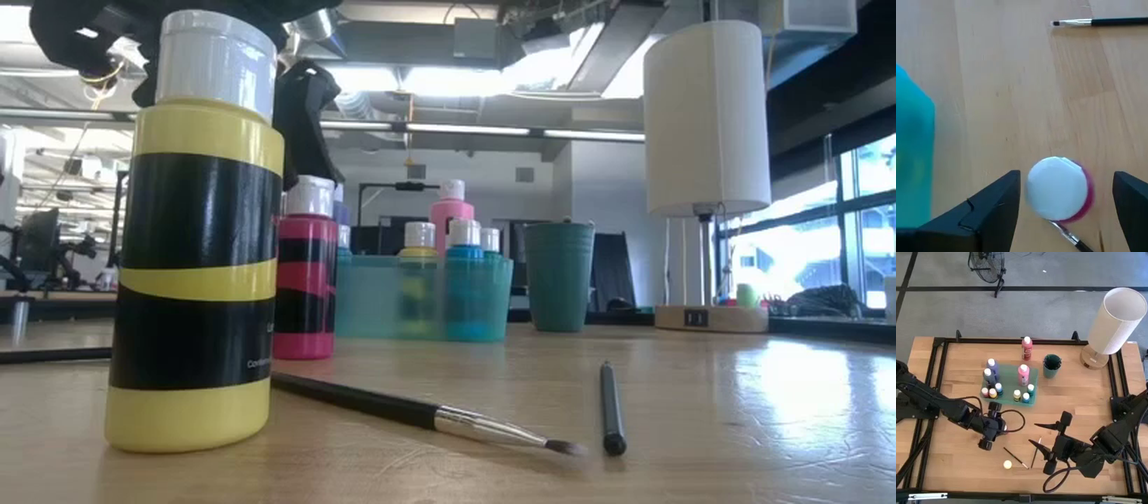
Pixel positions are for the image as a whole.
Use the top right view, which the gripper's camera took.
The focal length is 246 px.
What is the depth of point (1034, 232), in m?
0.196
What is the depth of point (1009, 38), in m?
0.249
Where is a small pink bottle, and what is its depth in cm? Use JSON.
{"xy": [1060, 189], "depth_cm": 10.3}
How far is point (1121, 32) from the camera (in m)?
0.226
